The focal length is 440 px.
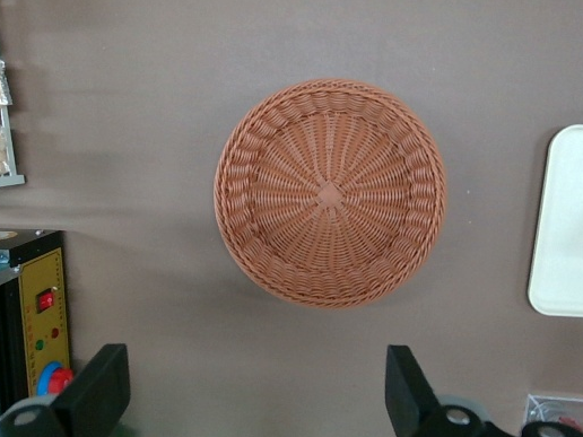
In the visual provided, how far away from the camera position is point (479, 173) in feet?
1.969

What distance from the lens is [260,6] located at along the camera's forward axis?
1.881 ft

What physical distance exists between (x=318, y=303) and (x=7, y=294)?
37.8cm

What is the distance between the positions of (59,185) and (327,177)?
0.383 metres

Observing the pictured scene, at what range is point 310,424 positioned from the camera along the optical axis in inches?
26.66

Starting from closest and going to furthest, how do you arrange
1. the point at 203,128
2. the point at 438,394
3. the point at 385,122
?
the point at 385,122 < the point at 203,128 < the point at 438,394

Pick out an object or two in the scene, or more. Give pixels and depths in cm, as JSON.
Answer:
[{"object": "tray", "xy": [579, 228], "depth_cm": 60.4}, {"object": "basket", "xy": [330, 192], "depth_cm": 60.0}]

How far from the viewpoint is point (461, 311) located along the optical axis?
63.6cm

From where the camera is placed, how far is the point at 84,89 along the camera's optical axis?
0.601 m

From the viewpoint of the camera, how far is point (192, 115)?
1.975ft

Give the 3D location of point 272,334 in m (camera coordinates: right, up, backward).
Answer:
(-0.028, -0.173, -0.654)

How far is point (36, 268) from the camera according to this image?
0.567m

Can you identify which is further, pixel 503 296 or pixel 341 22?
pixel 503 296

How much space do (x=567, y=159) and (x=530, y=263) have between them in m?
0.151

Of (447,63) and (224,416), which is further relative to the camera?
(224,416)

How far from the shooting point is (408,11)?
56.7 centimetres

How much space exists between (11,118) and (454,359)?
28.60 inches

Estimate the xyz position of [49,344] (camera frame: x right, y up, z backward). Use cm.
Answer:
(-33.0, -17.2, -59.7)
